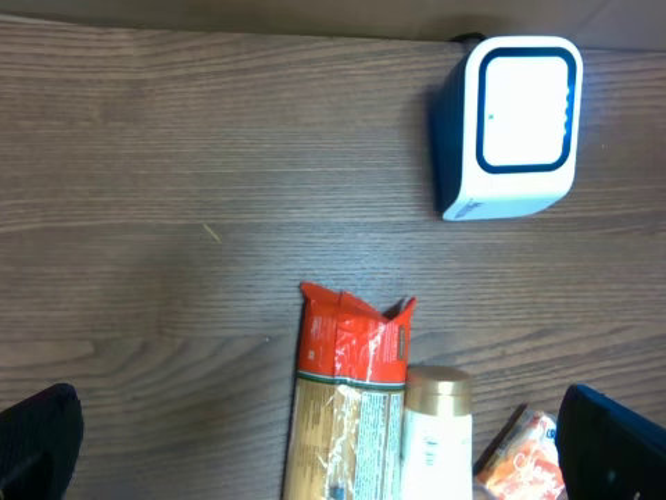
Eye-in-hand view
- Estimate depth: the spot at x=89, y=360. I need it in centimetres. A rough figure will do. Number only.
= 33
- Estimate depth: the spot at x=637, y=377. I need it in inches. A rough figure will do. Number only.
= 16
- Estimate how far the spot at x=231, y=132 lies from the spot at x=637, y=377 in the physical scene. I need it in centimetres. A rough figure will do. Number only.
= 40
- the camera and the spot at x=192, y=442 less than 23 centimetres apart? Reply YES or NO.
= NO
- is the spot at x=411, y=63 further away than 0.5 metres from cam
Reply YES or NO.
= NO
